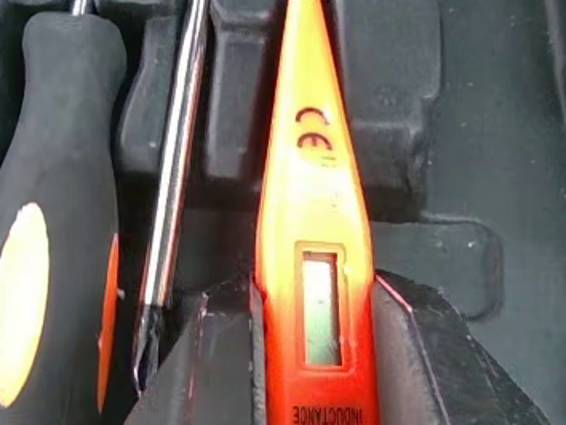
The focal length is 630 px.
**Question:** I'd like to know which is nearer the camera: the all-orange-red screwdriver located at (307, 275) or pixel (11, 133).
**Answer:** the all-orange-red screwdriver located at (307, 275)

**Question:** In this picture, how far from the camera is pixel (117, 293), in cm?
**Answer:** 10.7 centimeters

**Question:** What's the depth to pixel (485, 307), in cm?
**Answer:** 11.5 centimeters

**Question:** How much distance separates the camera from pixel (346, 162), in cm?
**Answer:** 9.9 centimeters

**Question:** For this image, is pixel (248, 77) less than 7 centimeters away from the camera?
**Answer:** no

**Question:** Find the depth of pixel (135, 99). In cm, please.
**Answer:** 11.2 centimeters

